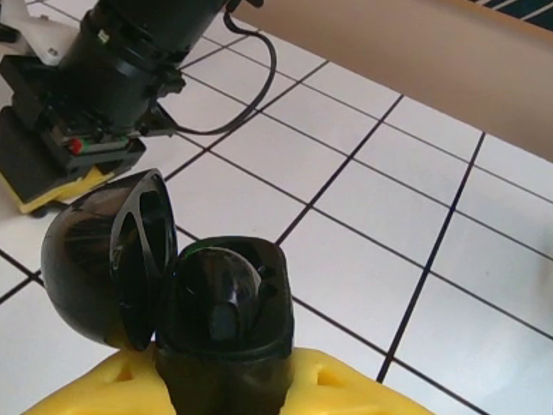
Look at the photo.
Which of these is closer to the viewer: point (377, 229) or point (178, 287)?
Answer: point (178, 287)
Which of these is closer to the viewer: point (452, 263) or point (143, 380)?
Answer: point (143, 380)
Which of these is closer to the viewer: point (106, 16) or point (291, 167)?
Answer: point (106, 16)
Point (189, 259) — depth in centimeters?
Answer: 8.4
Any idea how far point (178, 287) is from point (143, 380) in centimeters?
Answer: 1.4
